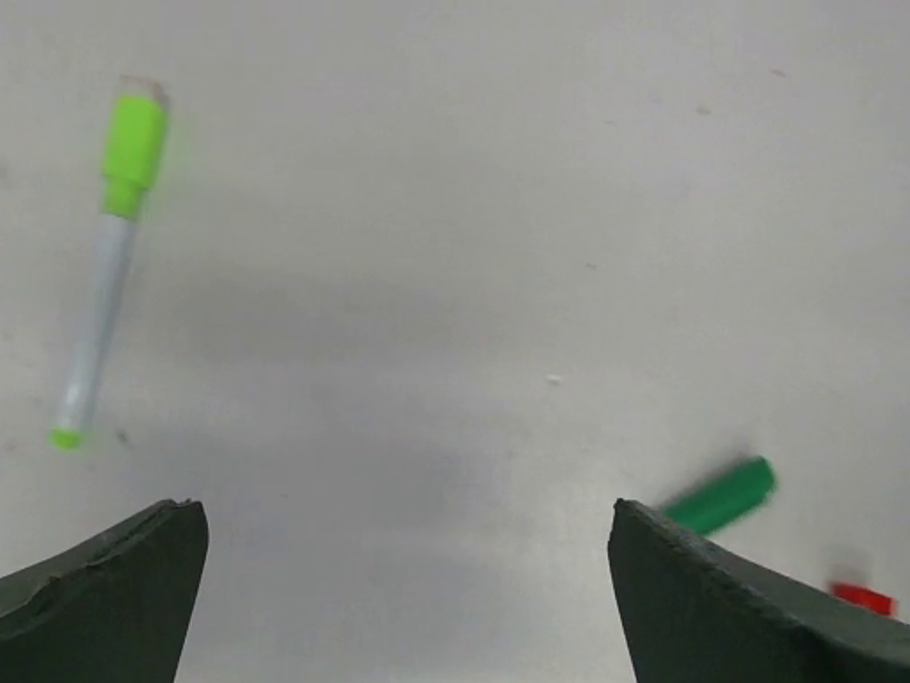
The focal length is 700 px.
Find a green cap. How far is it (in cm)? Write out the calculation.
Pixel: (139, 120)
Opposite edges: (108, 144), (160, 153)
Size in pixels = sqrt((160 - 108)^2 + (153 - 144)^2) = 53 px
Physical size: about 1.5 cm
Distance from the camera = focal length * physical size / size in pixels = 700 * 1.5 / 53 = 19.8 cm
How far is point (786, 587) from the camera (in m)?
0.10
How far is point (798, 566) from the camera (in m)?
0.22
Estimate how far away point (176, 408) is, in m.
0.22
